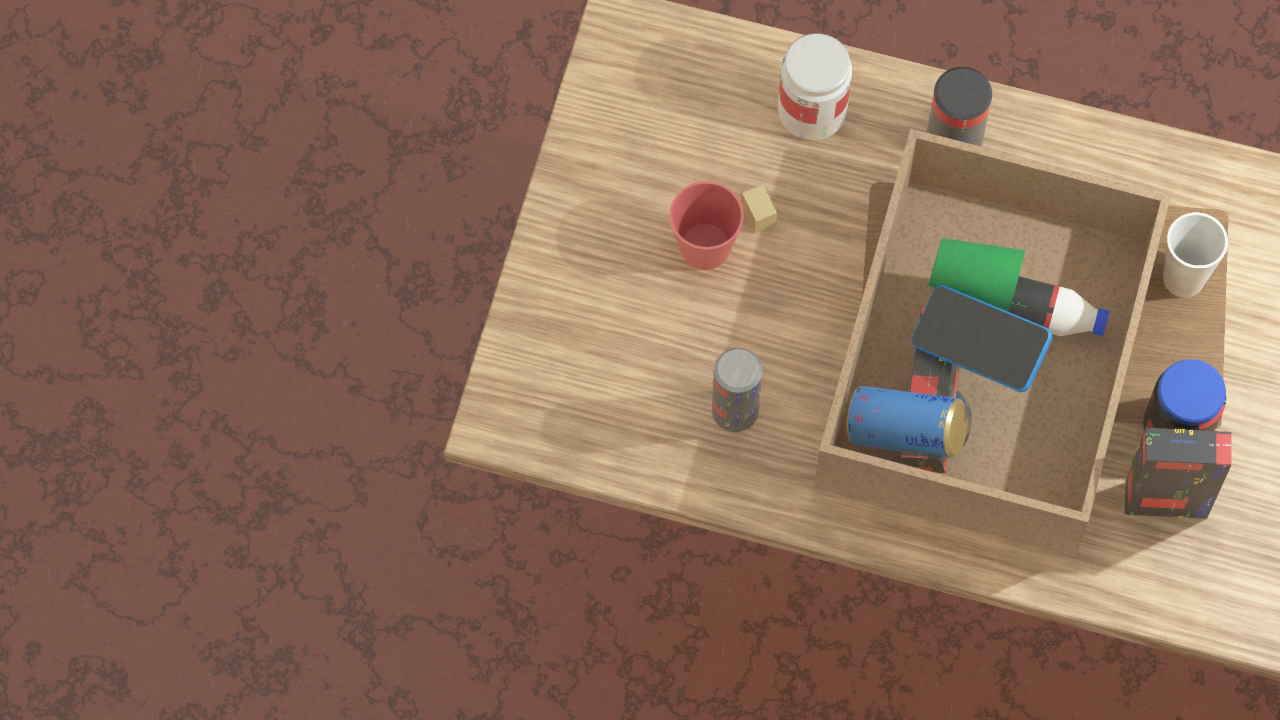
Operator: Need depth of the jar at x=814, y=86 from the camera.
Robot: 409 centimeters, roughly.
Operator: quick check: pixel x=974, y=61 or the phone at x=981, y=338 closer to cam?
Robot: It looks like the phone at x=981, y=338 is nearer.
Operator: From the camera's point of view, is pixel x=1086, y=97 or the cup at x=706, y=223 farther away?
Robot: That's pixel x=1086, y=97.
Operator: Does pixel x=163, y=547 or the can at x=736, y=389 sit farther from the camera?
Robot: Pixel x=163, y=547 is more distant.
